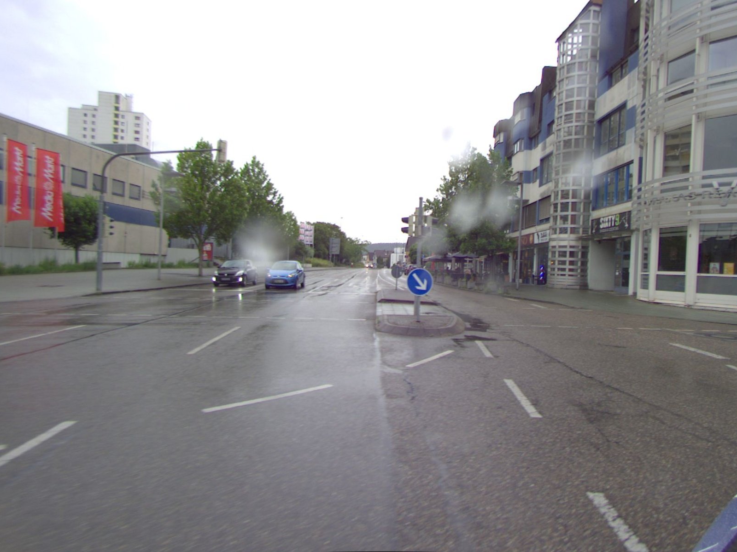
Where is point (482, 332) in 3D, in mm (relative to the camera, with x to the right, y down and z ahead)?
(2532, 1208, 10017)

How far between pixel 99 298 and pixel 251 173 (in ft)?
98.8

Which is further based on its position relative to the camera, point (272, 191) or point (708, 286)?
point (272, 191)

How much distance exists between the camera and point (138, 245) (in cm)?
5000

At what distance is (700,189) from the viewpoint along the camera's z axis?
17105mm

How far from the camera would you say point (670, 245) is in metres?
21.5

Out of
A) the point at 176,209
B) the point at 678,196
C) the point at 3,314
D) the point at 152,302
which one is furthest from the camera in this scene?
the point at 176,209

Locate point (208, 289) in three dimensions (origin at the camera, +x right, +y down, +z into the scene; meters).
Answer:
(-7.93, 0.62, 23.04)

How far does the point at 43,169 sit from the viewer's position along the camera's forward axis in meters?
31.0

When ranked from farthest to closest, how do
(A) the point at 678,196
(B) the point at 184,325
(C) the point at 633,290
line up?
(C) the point at 633,290 > (A) the point at 678,196 > (B) the point at 184,325

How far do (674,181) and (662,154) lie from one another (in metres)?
1.83

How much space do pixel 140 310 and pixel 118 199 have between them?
1534 inches

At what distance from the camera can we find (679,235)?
2104cm

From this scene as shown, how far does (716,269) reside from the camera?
17187 millimetres

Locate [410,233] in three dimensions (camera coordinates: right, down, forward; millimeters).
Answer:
(1154, -1100, 12416)

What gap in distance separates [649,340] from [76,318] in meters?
13.3

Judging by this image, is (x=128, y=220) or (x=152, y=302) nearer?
(x=152, y=302)

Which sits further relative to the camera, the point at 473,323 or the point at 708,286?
the point at 708,286

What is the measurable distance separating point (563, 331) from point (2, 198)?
32.6m

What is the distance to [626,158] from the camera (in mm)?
24662

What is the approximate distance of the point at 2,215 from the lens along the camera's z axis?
2847 centimetres

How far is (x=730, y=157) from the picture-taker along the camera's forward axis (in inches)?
807

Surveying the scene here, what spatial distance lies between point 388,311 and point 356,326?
3.20 metres
